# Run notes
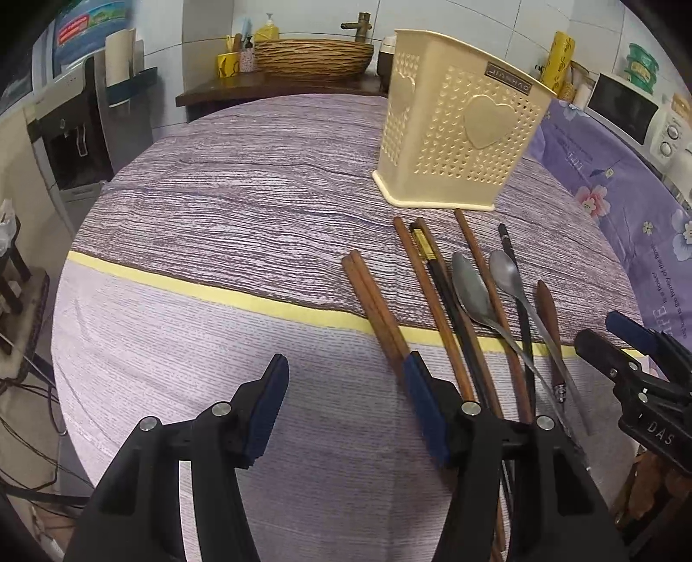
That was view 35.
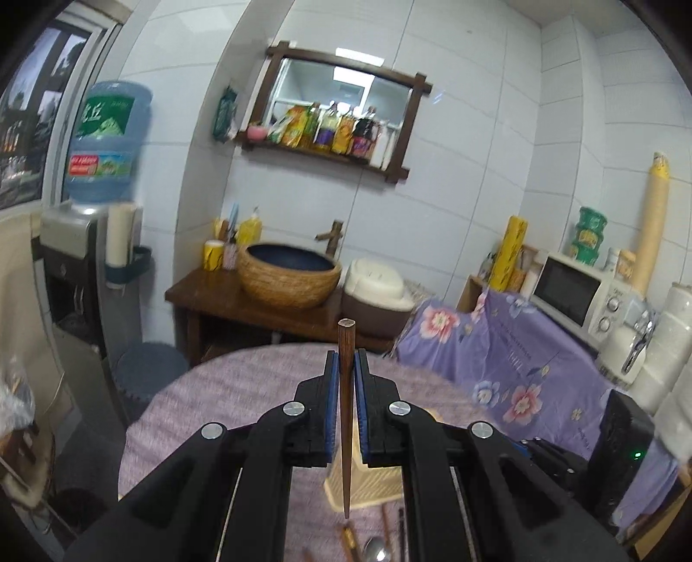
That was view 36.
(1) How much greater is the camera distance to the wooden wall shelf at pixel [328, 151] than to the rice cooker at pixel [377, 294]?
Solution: About 20.8 cm.
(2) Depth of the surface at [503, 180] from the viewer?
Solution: About 113.3 cm.
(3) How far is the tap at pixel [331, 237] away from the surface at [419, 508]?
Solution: About 108.1 cm.
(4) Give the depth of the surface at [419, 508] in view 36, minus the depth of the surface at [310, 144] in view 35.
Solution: -24.2 cm.
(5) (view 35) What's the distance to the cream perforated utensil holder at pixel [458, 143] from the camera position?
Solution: About 17.8 cm.
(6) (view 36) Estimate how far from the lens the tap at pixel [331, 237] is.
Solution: About 108.6 cm.
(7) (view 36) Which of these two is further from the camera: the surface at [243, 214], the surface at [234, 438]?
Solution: The surface at [243, 214].
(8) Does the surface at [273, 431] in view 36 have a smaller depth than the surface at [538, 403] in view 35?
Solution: Yep.
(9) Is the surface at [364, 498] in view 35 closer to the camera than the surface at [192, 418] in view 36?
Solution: Yep.
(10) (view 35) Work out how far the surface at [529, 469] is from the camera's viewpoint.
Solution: About 4.7 cm.
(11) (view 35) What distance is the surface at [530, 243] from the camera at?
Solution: About 23.0 cm.
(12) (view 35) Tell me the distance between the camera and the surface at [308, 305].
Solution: About 15.4 cm.
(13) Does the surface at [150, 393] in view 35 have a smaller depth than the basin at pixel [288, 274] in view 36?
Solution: Yep.
